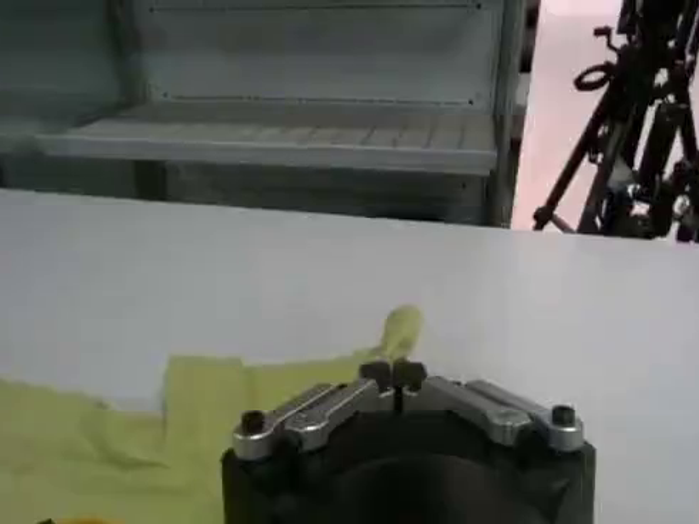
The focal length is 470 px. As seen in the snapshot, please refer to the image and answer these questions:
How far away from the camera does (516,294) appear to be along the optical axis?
280 millimetres

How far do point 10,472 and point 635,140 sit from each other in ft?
3.104

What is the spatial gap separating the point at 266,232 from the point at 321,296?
4.21 inches

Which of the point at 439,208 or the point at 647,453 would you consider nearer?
the point at 647,453

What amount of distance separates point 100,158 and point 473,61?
89.2 cm

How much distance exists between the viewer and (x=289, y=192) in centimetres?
122.6

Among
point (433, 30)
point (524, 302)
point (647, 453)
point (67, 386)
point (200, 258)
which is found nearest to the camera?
point (647, 453)

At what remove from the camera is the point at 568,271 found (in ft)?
0.988

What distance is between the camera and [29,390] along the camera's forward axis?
9.00 inches

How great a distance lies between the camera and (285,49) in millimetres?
1100

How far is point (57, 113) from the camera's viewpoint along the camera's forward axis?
1.008 m

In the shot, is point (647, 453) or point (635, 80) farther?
point (635, 80)

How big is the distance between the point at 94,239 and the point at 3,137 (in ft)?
2.353

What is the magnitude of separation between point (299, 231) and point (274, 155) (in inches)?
20.45

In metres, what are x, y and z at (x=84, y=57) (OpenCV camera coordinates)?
(-0.586, -0.452, 1.065)

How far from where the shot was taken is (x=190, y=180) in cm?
128.6

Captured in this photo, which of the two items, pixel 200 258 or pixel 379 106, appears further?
pixel 379 106

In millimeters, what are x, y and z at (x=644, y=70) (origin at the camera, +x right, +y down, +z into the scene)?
(508, -330, 767)

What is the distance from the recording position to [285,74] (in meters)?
1.127

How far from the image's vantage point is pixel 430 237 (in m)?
0.356

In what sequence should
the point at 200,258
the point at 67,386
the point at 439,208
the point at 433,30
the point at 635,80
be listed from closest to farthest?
the point at 67,386 < the point at 200,258 < the point at 635,80 < the point at 433,30 < the point at 439,208

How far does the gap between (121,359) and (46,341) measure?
52 mm

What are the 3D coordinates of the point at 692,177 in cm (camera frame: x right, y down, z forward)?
(62.1, -15.3, 79.7)
